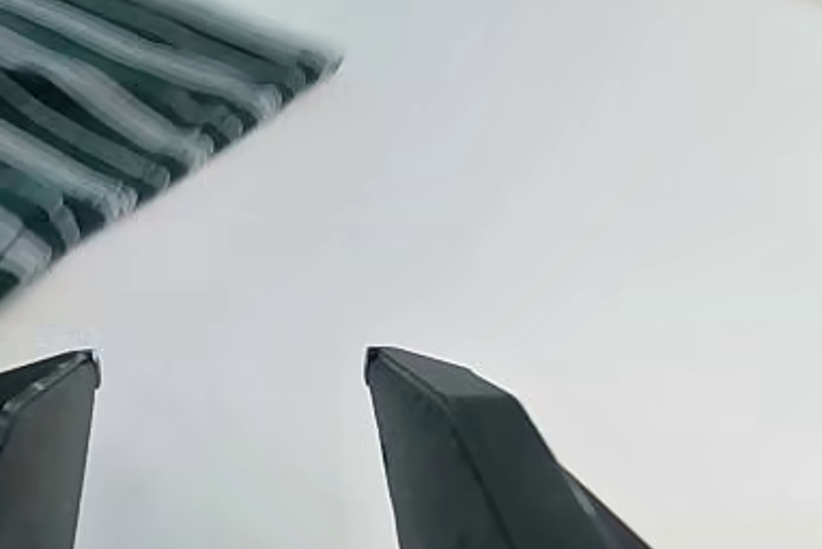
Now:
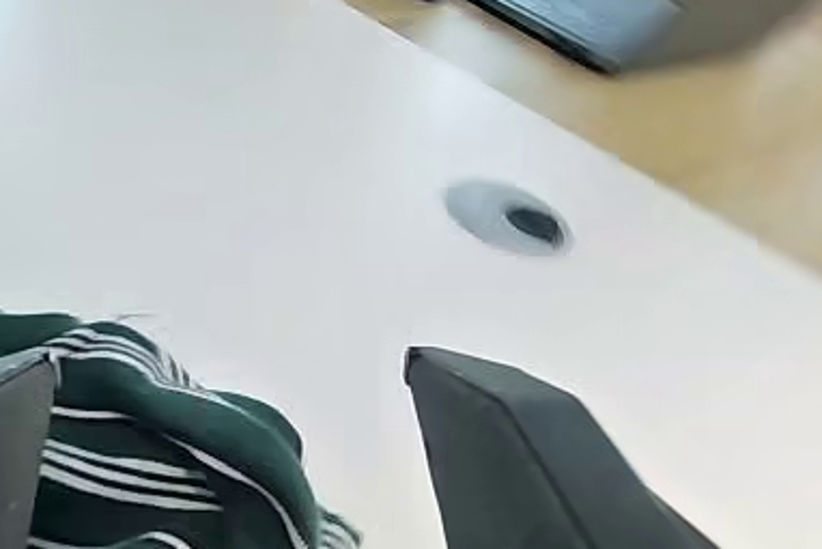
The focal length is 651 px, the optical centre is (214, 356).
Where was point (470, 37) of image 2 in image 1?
out of view
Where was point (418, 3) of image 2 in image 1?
out of view
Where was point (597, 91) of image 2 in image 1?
out of view
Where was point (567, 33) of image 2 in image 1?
out of view
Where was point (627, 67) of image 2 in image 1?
out of view
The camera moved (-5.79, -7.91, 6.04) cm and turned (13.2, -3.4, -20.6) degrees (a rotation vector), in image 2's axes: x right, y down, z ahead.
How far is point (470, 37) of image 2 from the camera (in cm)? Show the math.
Match in image 1: out of view, so can't triangulate
Depth by eye ≈ 50.3 cm
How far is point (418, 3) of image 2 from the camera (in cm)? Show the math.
Match in image 1: out of view, so can't triangulate
Depth by eye ≈ 53.1 cm
